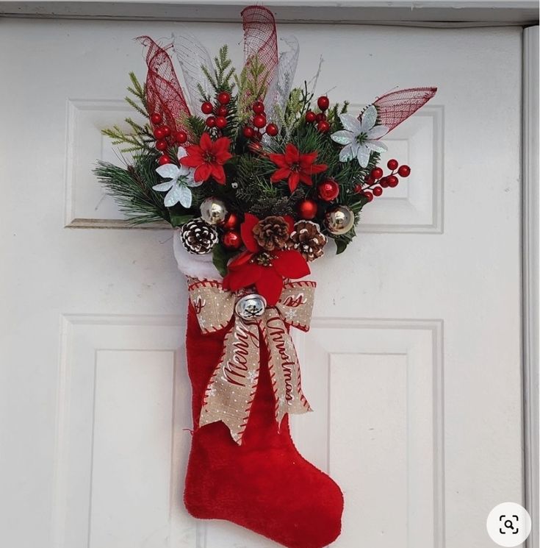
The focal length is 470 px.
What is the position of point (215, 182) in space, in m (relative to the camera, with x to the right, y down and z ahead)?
(-0.08, -0.13, 0.68)

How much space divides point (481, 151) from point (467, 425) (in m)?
0.48

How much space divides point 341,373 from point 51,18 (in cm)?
81

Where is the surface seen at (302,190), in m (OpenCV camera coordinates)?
(0.05, -0.12, 0.66)

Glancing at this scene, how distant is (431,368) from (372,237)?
0.25m

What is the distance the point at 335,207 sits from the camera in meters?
0.68

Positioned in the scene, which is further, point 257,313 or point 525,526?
point 525,526

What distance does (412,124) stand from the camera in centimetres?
83

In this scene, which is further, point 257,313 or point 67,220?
point 67,220

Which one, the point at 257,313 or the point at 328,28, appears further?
the point at 328,28

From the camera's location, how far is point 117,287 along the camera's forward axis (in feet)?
2.66

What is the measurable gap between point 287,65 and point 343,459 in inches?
25.5

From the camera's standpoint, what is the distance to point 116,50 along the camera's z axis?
0.83 meters

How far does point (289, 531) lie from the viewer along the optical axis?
2.34 ft

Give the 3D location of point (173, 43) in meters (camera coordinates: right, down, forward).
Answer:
(-0.14, -0.34, 0.69)

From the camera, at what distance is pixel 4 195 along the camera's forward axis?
82 cm

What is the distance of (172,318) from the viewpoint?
81 cm

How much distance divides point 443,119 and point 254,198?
41 centimetres

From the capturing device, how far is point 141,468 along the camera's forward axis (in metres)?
0.79

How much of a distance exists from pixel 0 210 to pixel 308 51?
0.61 meters

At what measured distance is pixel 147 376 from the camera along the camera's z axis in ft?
2.64
